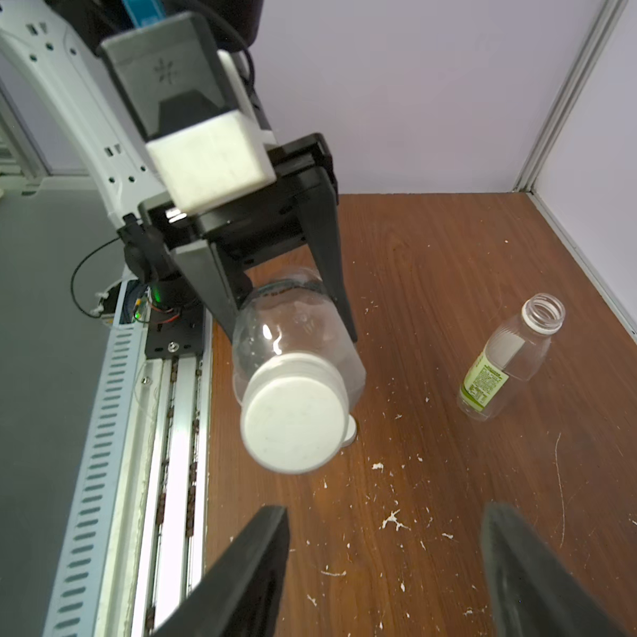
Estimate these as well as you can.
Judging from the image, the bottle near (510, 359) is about 7.3 inches long.
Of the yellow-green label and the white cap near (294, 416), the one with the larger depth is the yellow-green label.
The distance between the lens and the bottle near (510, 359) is 15.7 inches.
